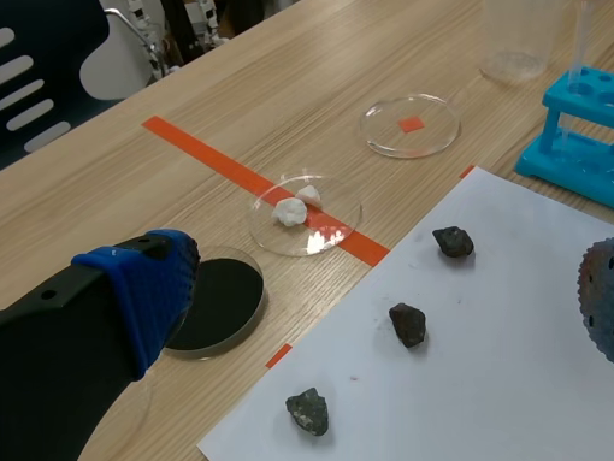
> Estimate the camera's range to the spot at pixel x=377, y=431. I need it in cm.
25.5
> Which one is deeper in the image, the spot at pixel x=88, y=199 or the spot at pixel x=127, y=281?
spot at pixel x=88, y=199
> What is the depth separation between the spot at pixel x=63, y=296 and the spot at pixel x=437, y=45, the farther of the two in cm?
45.6
> Can you tell how far the spot at pixel x=220, y=155 is from the camera in cm?
45.4
> Compute the depth of the spot at pixel x=377, y=271 in camera coordinates. I need it in cm.
33.1
> In three-dimensional space, how far apart are the spot at pixel x=88, y=199 and the spot at pixel x=63, y=296 in cm?
39.7
